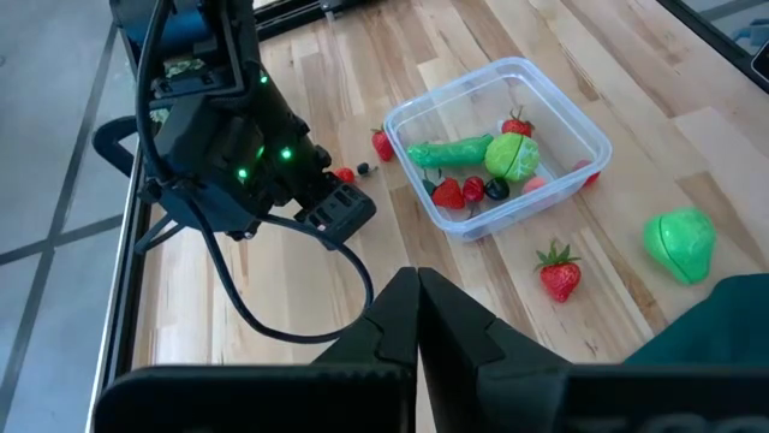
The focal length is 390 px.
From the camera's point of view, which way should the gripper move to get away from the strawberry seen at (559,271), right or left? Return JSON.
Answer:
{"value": "left"}
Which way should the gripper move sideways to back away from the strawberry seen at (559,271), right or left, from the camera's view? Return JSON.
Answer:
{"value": "left"}
